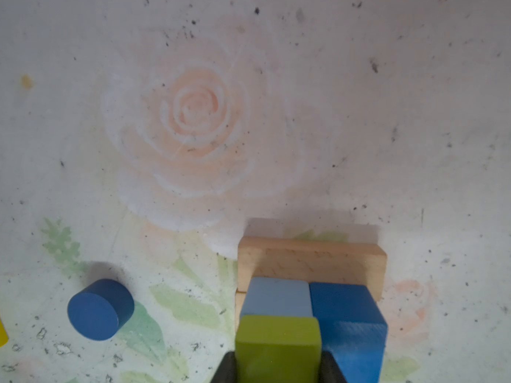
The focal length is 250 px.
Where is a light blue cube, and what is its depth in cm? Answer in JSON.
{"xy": [276, 296], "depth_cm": 11.2}
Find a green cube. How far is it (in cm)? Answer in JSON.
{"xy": [278, 344], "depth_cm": 8.4}
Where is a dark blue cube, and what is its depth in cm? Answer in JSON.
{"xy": [345, 308], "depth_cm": 10.8}
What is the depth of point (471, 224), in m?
0.130
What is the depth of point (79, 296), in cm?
13.7
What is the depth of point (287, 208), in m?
0.134
